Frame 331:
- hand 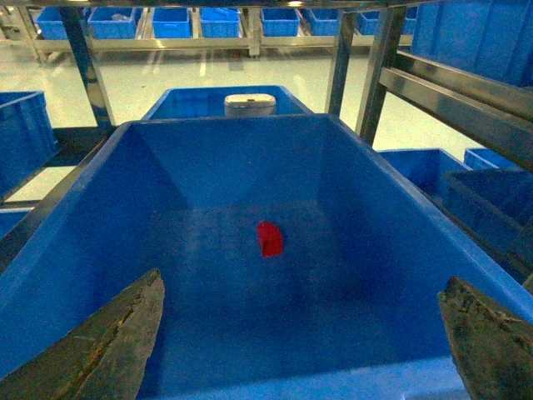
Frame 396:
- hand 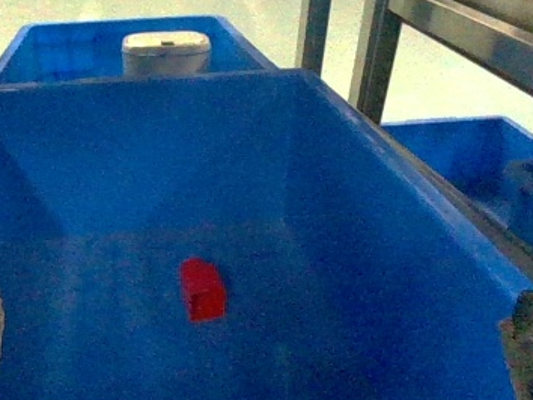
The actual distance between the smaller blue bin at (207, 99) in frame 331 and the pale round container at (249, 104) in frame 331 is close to 189 mm.
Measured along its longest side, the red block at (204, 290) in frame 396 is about 56 mm.
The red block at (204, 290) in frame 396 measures 36 mm across.
